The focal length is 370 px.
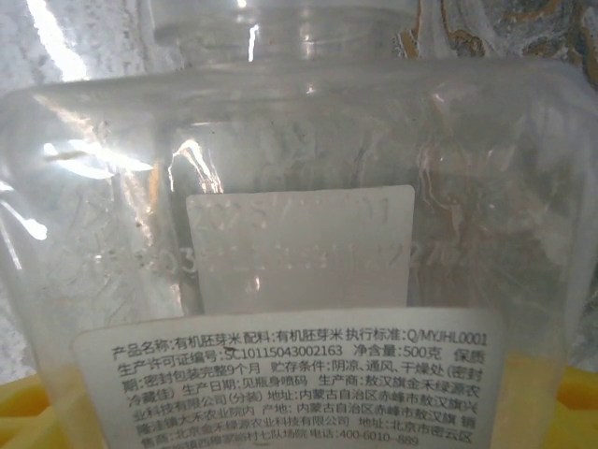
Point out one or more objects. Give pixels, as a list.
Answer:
- white printed label (299, 281)

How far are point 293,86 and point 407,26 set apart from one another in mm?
32

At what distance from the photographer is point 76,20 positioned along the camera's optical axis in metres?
0.087

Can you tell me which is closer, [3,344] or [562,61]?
[562,61]

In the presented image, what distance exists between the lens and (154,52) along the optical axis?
0.090 meters

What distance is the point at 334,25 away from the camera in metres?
0.089

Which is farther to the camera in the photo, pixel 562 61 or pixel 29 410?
pixel 562 61

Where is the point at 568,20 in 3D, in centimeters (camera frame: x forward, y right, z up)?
(9.1, 6.7, 5.1)

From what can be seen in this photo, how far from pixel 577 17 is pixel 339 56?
6.0 cm

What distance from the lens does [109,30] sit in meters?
0.088

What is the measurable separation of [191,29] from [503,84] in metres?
0.080

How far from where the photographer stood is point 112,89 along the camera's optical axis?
0.092 meters

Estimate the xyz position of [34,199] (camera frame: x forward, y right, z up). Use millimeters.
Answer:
(96, -71, 7)

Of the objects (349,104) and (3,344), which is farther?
(3,344)

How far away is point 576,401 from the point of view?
0.067 meters

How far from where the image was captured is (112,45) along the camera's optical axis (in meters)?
0.089

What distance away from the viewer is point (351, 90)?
9.2 cm
